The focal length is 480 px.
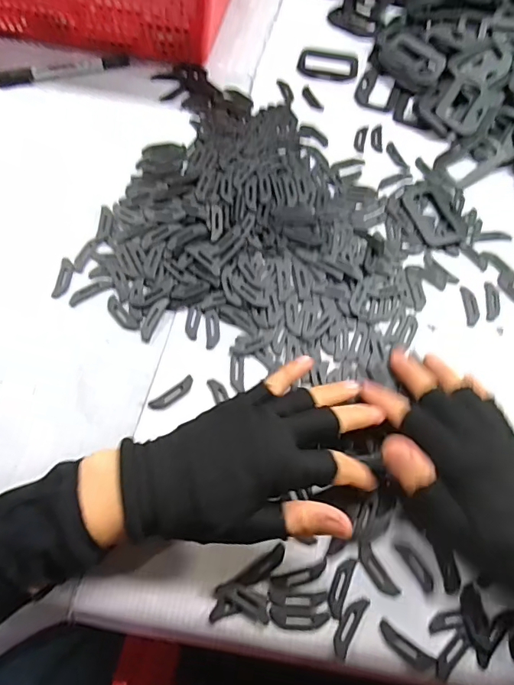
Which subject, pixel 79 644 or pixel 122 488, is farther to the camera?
pixel 79 644

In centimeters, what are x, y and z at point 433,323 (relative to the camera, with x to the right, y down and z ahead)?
(13.6, -1.4, 37.4)

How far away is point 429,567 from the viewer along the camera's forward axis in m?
0.297

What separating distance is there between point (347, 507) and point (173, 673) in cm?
25.0

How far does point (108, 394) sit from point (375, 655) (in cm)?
23.2

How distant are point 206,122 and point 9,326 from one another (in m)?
0.258

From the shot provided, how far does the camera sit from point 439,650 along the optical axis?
280mm

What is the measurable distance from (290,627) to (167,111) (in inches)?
17.34

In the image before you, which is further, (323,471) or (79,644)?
(79,644)

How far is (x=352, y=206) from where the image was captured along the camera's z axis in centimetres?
41.9

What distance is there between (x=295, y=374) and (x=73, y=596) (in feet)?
0.616

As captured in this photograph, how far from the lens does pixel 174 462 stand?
26.4 centimetres

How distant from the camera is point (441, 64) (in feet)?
1.610

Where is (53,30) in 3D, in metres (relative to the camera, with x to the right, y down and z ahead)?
(-0.205, -0.314, 0.488)

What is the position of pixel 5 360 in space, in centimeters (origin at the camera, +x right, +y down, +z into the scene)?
(-18.1, 1.3, 34.8)

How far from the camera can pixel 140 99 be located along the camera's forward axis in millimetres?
468

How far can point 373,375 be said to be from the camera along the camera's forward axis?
0.344m

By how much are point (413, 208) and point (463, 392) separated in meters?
0.176

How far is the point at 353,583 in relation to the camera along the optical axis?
0.292m

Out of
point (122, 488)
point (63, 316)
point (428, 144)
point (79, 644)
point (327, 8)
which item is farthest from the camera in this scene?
point (327, 8)

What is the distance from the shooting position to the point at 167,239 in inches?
15.15

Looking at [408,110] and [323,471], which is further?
[408,110]

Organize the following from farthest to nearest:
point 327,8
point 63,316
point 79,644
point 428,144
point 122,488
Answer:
point 327,8
point 428,144
point 79,644
point 63,316
point 122,488
